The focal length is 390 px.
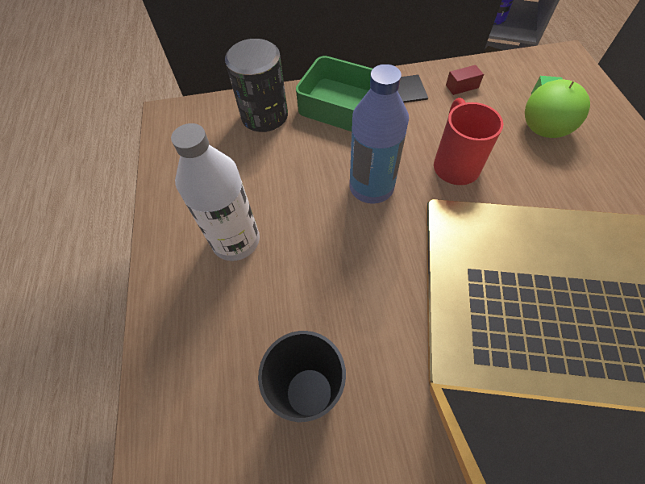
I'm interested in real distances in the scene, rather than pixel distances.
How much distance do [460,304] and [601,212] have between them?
0.763 ft

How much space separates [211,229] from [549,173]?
0.46 metres

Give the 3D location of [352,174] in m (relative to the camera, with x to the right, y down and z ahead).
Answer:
(0.039, -0.087, 0.501)

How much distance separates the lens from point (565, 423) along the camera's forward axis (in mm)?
337

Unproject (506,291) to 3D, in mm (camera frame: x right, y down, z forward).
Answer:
(211, 57, 443)

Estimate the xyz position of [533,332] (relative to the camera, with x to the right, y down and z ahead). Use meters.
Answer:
(0.228, 0.098, 0.419)

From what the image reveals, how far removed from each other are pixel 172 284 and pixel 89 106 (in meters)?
1.78

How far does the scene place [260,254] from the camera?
49.2 cm

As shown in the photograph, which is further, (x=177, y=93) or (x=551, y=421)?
(x=177, y=93)

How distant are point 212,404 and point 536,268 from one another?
15.63 inches

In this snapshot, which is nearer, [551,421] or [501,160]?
[551,421]

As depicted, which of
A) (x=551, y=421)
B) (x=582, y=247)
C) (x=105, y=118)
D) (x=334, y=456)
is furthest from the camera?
(x=105, y=118)

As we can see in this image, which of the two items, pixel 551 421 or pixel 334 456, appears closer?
pixel 551 421

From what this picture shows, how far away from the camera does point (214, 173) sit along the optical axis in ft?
1.21

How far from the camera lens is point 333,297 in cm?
46.0

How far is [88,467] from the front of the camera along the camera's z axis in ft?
3.59

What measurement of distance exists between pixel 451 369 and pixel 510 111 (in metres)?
0.42

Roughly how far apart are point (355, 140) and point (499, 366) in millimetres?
290

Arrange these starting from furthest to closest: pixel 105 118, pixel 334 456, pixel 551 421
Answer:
pixel 105 118 > pixel 334 456 > pixel 551 421

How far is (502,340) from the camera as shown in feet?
1.36

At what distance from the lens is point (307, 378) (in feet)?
1.35

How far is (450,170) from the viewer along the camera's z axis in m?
0.52

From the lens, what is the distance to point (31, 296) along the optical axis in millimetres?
1361
